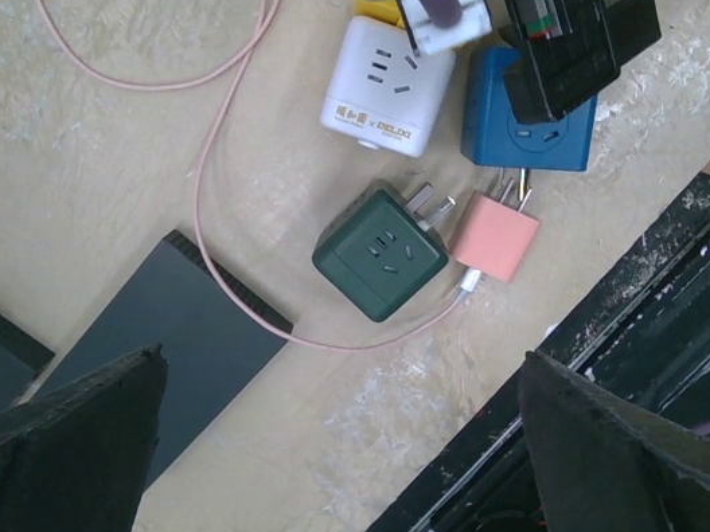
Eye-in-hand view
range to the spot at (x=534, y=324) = 0.384 m
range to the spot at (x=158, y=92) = 0.350 m
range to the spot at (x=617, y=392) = 0.399 m
